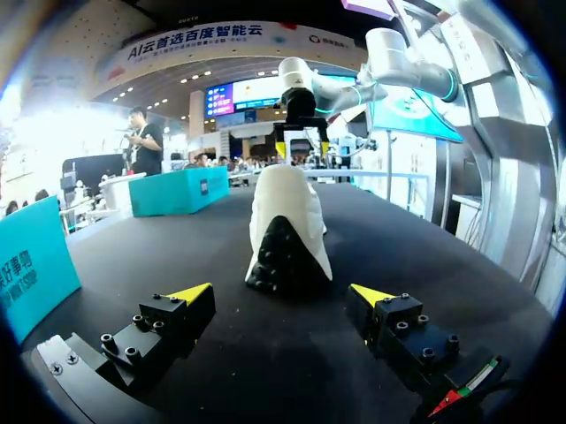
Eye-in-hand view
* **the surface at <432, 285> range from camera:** 6.0 inches.
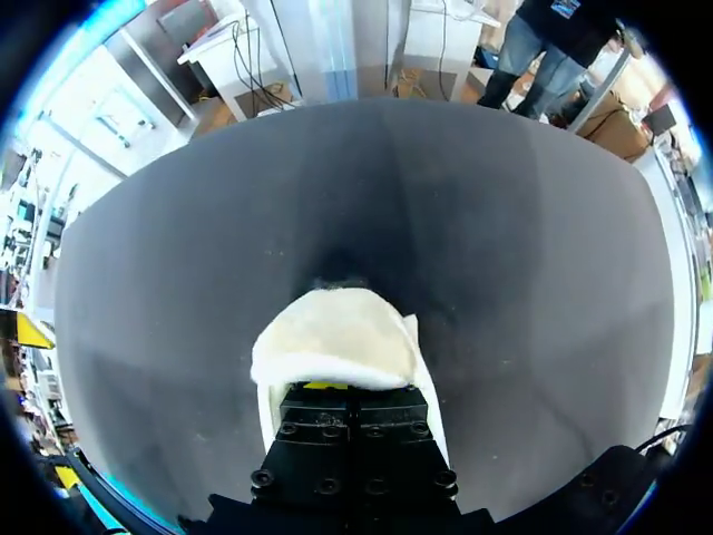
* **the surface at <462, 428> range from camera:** 5.9 inches.
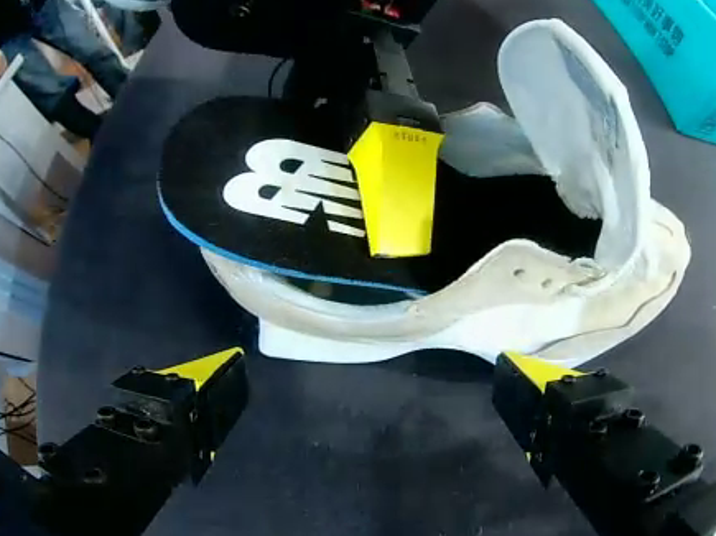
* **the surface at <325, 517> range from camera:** 6.7 inches.
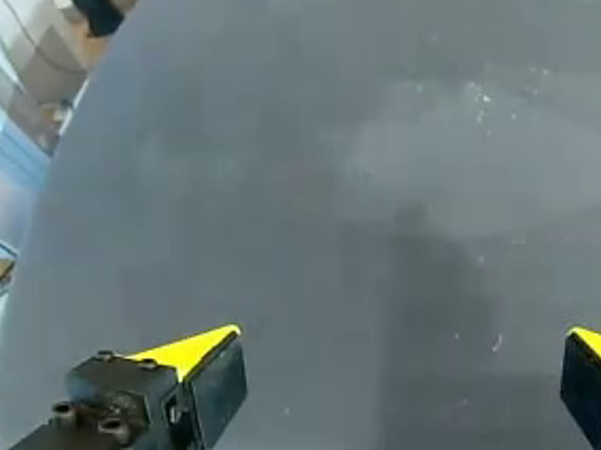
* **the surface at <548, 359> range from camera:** 8.7 inches.
